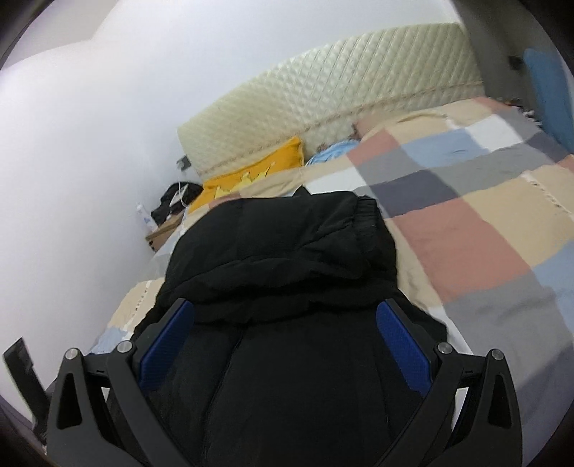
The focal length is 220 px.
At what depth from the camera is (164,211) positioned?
4.409 feet

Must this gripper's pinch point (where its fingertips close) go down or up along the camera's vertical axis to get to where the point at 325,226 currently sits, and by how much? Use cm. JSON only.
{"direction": "up", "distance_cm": 4.8}

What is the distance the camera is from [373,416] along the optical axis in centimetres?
14.2

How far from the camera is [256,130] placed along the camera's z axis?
104.6 centimetres

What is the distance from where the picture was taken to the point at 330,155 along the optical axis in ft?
2.950

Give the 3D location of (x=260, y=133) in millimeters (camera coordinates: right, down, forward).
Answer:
(-128, -527, 1047)

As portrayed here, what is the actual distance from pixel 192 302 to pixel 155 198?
4.794ft

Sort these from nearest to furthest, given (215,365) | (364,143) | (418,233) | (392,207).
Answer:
(215,365) → (418,233) → (392,207) → (364,143)

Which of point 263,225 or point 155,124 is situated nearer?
point 263,225

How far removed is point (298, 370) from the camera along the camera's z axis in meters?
0.219

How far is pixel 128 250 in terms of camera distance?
47.21 inches

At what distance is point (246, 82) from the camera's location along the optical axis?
0.905 m

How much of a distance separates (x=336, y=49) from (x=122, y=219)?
1581 millimetres

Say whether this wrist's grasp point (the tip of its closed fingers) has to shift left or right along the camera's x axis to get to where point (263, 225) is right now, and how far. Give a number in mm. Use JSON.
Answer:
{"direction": "left", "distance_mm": 31}

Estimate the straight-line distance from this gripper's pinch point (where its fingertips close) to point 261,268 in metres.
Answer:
0.146

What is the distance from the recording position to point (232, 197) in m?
0.886

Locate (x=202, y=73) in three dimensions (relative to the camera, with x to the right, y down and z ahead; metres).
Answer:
(-0.481, -0.942, 0.957)

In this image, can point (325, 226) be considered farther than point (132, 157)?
No

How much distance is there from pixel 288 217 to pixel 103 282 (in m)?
1.341

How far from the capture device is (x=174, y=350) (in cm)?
8.3

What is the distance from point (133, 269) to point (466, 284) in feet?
5.269

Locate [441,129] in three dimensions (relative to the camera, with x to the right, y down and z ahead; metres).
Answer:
(0.521, -0.357, 0.535)

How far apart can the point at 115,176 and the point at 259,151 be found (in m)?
1.045

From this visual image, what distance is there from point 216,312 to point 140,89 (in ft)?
5.401

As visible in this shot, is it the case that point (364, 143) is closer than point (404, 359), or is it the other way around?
point (404, 359)

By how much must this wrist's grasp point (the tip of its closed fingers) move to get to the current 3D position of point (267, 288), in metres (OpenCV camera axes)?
(-0.024, 0.029, 0.146)

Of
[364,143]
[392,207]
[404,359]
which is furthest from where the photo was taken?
[364,143]
